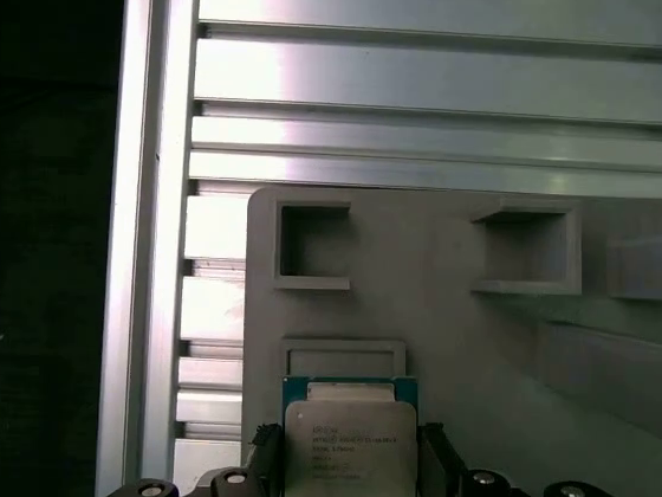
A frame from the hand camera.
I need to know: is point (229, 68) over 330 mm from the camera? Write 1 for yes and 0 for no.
0
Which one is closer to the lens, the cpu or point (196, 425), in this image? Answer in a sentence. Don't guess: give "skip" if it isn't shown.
That would be the cpu.
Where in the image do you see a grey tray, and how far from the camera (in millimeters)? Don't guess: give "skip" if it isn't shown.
(441, 323), 226 mm
